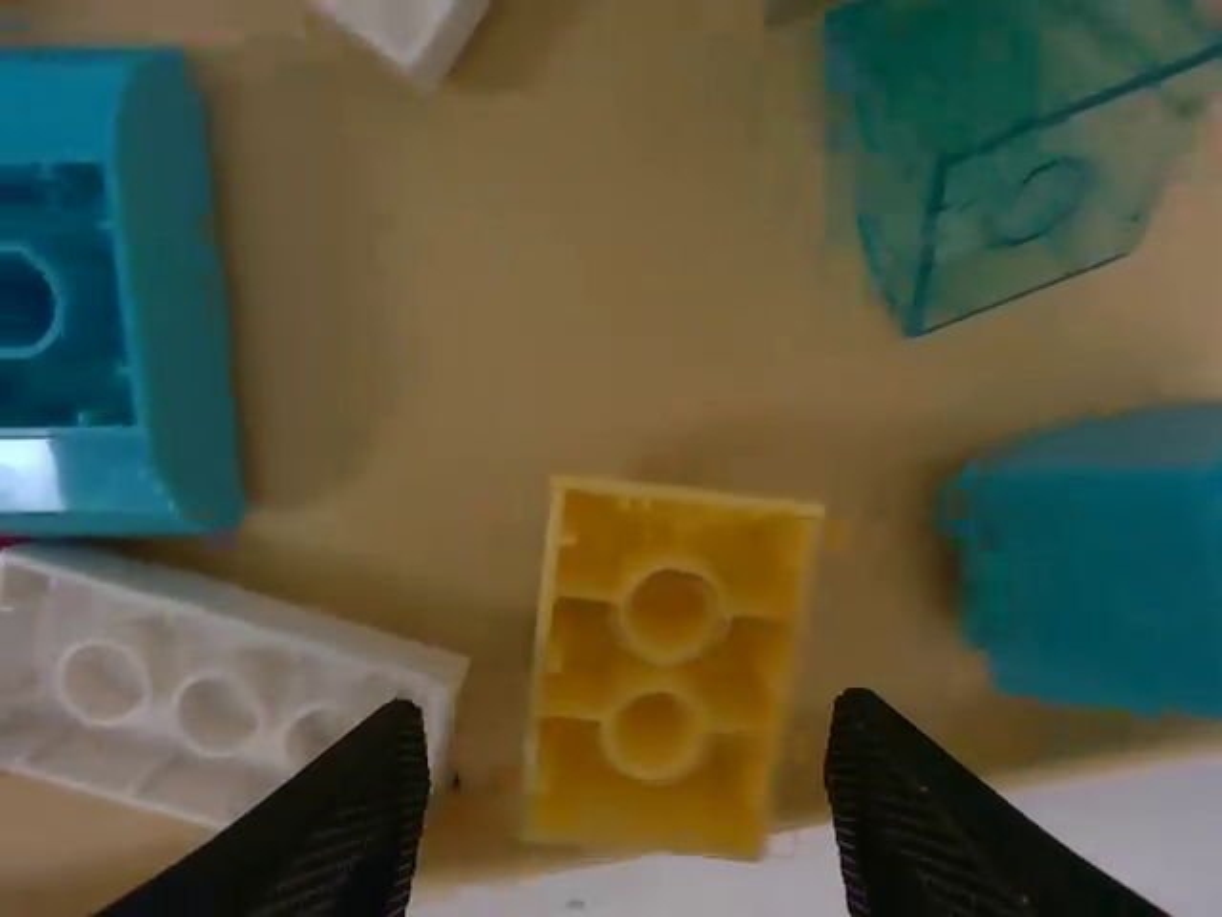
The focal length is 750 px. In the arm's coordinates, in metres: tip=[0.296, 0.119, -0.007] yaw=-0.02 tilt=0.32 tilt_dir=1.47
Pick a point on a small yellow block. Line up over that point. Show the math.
Small yellow block: at (661, 717)
Spot straight below the gripper: (631, 736)
Gap right in the image ≈ 0.003 m
Gap up in the image ≈ 0.005 m
Image right, in the arm's axes = (cos(yaw), sin(yaw)) = (cos(-0.02), sin(-0.02)) = (1.000, -0.020)
Image up, in the arm's axes = (-sin(yaw), cos(yaw)) = (0.020, 1.000)
Move = gap right × image right + gap up × image up = 0.003 × (1.000, -0.020) + 0.005 × (0.020, 1.000) = (0.003, 0.005) m
New position = tip + move = (0.296, 0.119) + (0.003, 0.005) = (0.299, 0.124) m
Length of the move = √(0.003² + 0.005²) = 0.006 m
Lined up already (within 0.02 m)? 0.006 < 0.02, so yes
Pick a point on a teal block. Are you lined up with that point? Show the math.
Teal block: at (1108, 564)
Spot straight below the gripper: (631, 736)
Gap right in the image ≈ 0.057 m
Gap up in the image ≈ 0.022 m
Image right, in the arm's axes = (cos(yaw), sin(yaw)) = (cos(-0.02), sin(-0.02)) = (1.000, -0.020)
Image up, in the arm's axes = (-sin(yaw), cos(yaw)) = (0.020, 1.000)
Move = gap right × image right + gap up × image up = 0.057 × (1.000, -0.020) + 0.022 × (0.020, 1.000) = (0.057, 0.021) m
New position = tip + move = (0.296, 0.119) + (0.057, 0.021) = (0.353, 0.140) m
Length of the move = √(0.057² + 0.021²) = 0.061 m
Lined up (within 0.02 m)? 0.061 ≥ 0.02, so no
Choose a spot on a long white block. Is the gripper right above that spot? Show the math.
Long white block: at (210, 713)
Spot straight below the gripper: (631, 736)
Gap right in the image ≈ -0.062 m
Gap up in the image ≈ -0.003 m
Image right, in the arm's axes = (cos(yaw), sin(yaw)) = (cos(-0.02), sin(-0.02)) = (1.000, -0.020)
Image up, in the arm's axes = (-sin(yaw), cos(yaw)) = (0.020, 1.000)
Move = gap right × image right + gap up × image up = -0.062 × (1.000, -0.020) + (-0.003) × (0.020, 1.000) = (-0.062, -0.002) m
New position = tip + move = (0.296, 0.119) + (-0.062, -0.002) = (0.234, 0.117) m
Length of the move = √((-0.062)² + (-0.002)²) = 0.062 m
Lined up (within 0.02 m)? 0.062 ≥ 0.02, so no
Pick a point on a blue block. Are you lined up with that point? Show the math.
Blue block: at (184, 323)
Spot straight below the gripper: (631, 736)
Gap right in the image ≈ -0.057 m
Gap up in the image ≈ 0.053 m
Image right, in the arm's axes = (cos(yaw), sin(yaw)) = (cos(-0.02), sin(-0.02)) = (1.000, -0.020)
Image up, in the arm's axes = (-sin(yaw), cos(yaw)) = (0.020, 1.000)
Move = gap right × image right + gap up × image up = -0.057 × (1.000, -0.020) + 0.053 × (0.020, 1.000) = (-0.056, 0.054) m
New position = tip + move = (0.296, 0.119) + (-0.056, 0.054) = (0.240, 0.173) m
Length of the move = √((-0.056)² + 0.054²) = 0.078 m
Lined up (within 0.02 m)? 0.078 ≥ 0.02, so no
